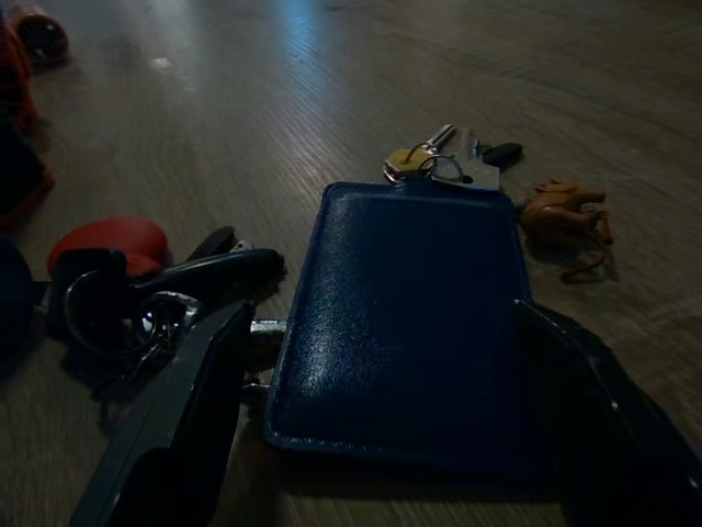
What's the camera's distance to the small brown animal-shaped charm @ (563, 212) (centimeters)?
It's roughly 14.3 centimetres from the lens.
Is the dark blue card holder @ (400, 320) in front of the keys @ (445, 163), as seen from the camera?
yes
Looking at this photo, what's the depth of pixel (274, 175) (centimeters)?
19.2 centimetres from the camera.
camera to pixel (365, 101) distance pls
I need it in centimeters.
The depth is 24.3 centimetres.
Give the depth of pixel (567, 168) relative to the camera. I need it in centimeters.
It's roughly 18.8 centimetres from the lens.
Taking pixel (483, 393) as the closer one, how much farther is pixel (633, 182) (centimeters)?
Close to 7.6 centimetres.
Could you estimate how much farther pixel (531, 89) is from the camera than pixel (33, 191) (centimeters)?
Roughly 5.7 centimetres farther from the camera.
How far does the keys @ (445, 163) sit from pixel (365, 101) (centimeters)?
Approximately 8.9 centimetres.
